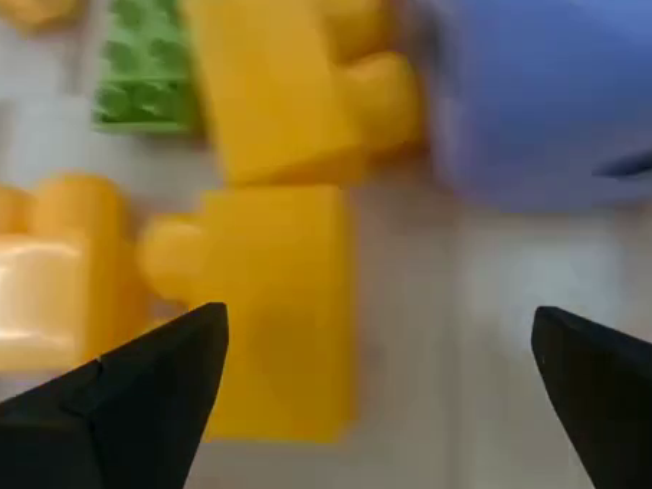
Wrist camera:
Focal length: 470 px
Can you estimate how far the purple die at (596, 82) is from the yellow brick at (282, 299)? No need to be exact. Roughly 0.08 m
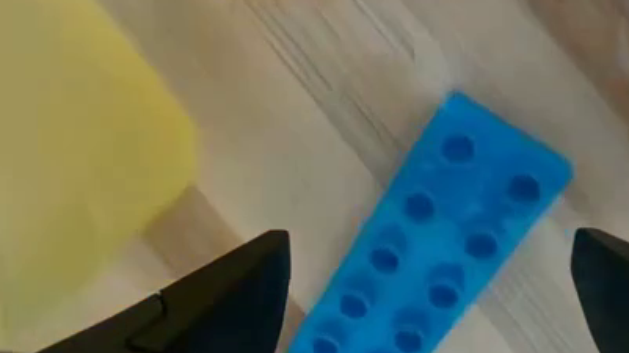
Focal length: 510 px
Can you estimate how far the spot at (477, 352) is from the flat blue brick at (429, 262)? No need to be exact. Roughly 0.04 m
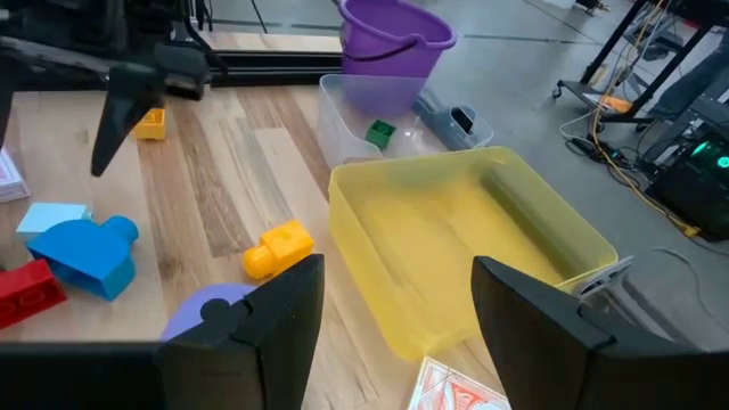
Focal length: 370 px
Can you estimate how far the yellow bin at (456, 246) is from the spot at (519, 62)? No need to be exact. Roughly 3.67 m
